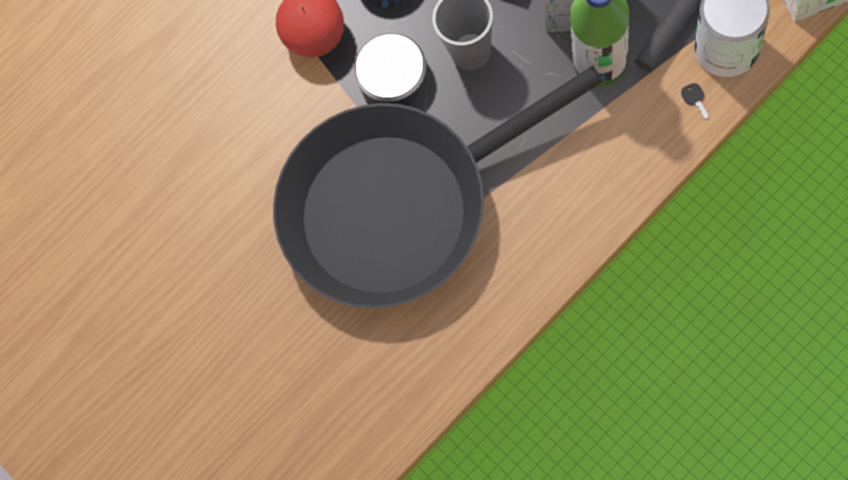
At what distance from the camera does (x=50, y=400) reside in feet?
5.092

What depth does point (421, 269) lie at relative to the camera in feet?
5.020

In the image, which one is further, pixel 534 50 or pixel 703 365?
pixel 703 365

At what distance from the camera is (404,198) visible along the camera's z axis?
155.5cm

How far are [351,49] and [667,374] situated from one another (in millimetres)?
898

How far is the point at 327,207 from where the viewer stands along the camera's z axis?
156.4 cm

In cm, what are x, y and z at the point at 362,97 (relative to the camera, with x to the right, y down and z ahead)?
(-7.3, -16.9, 159.8)

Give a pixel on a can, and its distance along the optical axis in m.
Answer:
(391, 70), 1.564 m

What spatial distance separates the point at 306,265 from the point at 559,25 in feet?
1.328

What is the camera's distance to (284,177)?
1.541 m

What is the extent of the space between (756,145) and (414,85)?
94.4cm

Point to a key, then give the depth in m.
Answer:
[694,97], 1.542 m

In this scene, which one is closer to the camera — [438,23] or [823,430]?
[438,23]

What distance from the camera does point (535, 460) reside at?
2214mm

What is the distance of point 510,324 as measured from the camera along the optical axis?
4.937 ft

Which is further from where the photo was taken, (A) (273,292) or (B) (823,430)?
(B) (823,430)

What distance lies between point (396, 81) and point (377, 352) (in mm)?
313

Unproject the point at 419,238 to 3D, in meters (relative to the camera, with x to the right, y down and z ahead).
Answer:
(-0.005, -0.002, 1.540)

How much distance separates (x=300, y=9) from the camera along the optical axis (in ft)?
5.105
